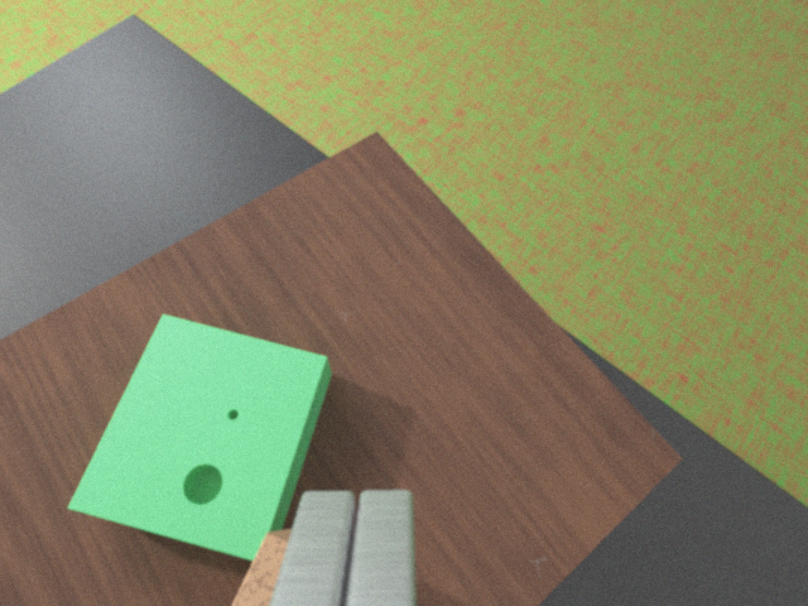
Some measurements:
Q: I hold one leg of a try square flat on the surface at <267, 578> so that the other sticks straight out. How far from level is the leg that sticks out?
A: Around 90 degrees.
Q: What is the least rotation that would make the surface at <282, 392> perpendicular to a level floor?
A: Around 90 degrees.
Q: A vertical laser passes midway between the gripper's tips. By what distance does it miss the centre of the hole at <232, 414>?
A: Around 4 inches.
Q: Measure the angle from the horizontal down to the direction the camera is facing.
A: Around 66 degrees.
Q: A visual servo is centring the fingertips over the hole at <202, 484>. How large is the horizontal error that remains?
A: Around 4 inches.
